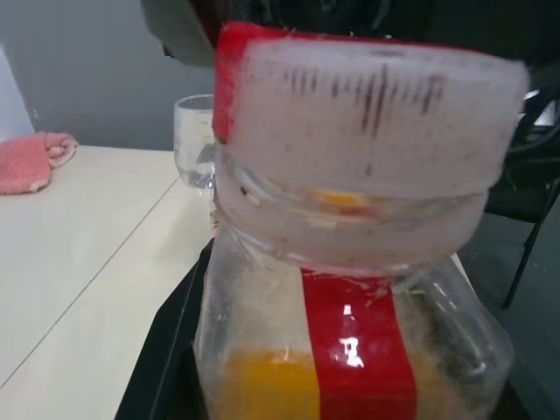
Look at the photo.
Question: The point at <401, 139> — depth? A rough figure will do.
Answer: Approximately 6 centimetres.

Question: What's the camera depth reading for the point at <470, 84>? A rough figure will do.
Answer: About 6 centimetres from the camera.

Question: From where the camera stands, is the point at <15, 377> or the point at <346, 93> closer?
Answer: The nearer one is the point at <346, 93>.

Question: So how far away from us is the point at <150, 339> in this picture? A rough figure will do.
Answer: 6 centimetres from the camera.

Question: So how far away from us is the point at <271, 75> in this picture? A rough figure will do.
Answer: 6 centimetres or so.

